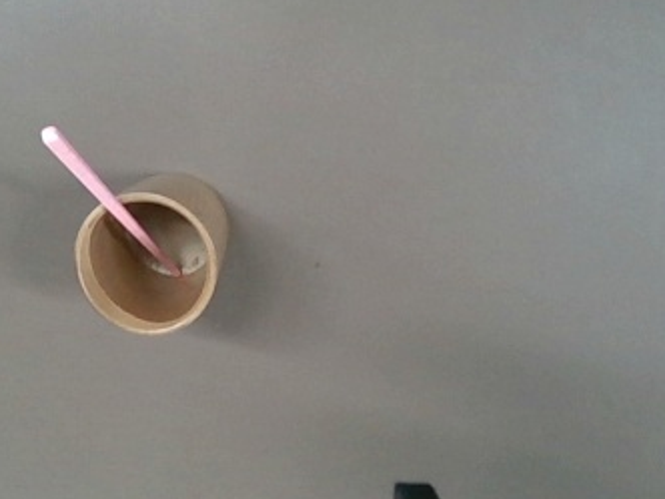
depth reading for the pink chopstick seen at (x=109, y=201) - 0.404 m
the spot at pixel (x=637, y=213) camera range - 0.573 m
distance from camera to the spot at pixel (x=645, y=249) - 0.578 m
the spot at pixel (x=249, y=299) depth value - 0.566 m
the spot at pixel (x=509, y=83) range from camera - 0.548 m
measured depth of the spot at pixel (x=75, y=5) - 0.515 m
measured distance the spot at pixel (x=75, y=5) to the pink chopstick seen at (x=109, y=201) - 0.191 m
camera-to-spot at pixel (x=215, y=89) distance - 0.533 m
